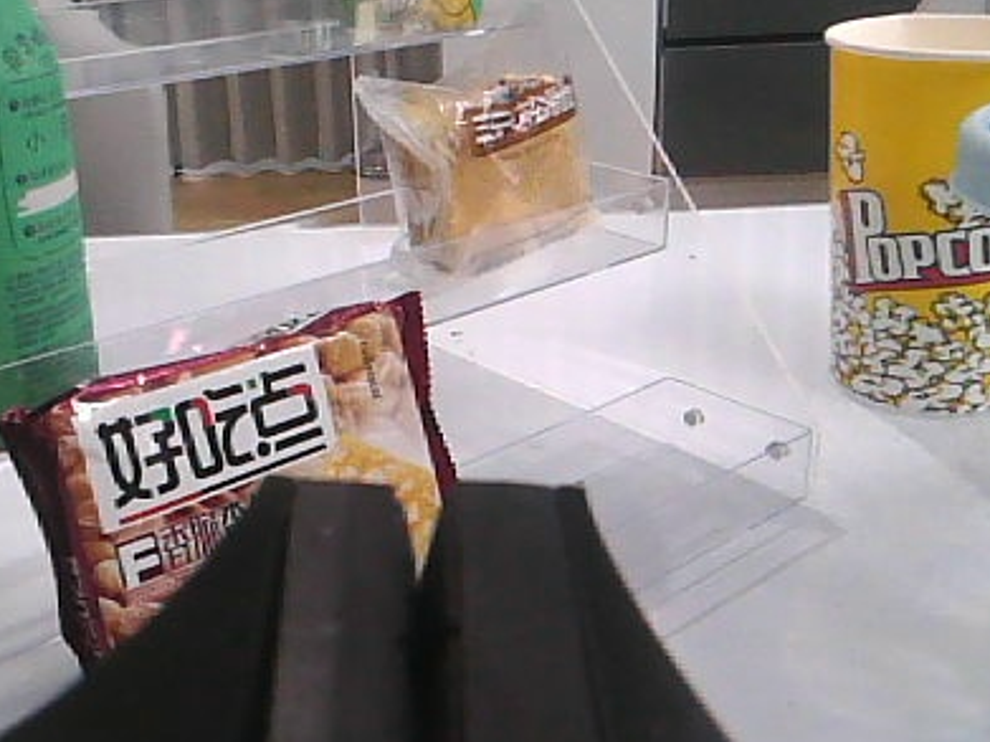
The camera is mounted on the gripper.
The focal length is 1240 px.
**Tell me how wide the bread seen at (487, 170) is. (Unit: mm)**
80 millimeters

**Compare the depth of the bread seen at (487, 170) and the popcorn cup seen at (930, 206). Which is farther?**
the popcorn cup

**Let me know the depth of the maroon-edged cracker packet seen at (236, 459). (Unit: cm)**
36.9 centimeters

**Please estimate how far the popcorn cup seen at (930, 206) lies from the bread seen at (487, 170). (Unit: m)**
0.217 meters

